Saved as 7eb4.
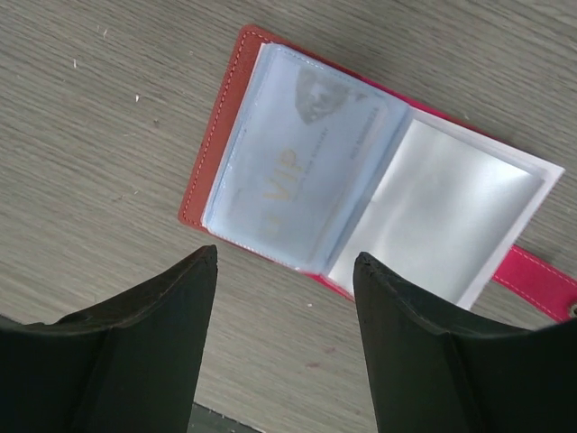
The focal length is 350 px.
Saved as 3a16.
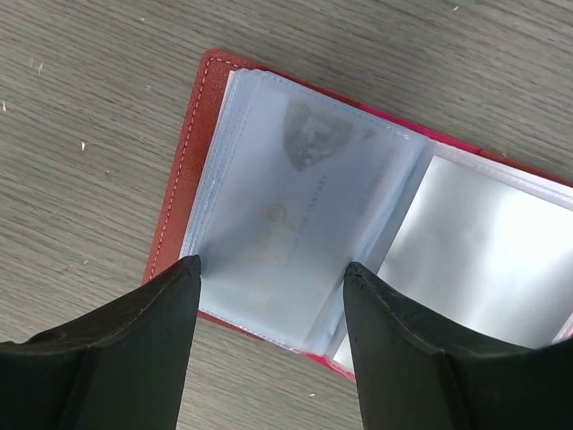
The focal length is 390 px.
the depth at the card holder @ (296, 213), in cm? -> About 14.4 cm
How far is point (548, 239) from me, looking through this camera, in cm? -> About 14.2 cm
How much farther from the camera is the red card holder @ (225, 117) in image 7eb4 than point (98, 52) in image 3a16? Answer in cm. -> 2.6 cm
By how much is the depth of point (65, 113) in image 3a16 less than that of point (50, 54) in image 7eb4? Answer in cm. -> 2.3 cm
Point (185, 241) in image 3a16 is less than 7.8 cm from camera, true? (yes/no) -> No
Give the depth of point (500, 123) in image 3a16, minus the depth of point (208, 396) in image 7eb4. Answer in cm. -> -9.5 cm
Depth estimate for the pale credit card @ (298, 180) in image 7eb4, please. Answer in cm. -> About 16.8 cm
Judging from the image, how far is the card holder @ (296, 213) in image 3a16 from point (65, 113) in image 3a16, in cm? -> About 9.8 cm
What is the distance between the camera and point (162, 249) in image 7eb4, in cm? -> About 20.2 cm
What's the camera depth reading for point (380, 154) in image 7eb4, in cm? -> About 16.1 cm
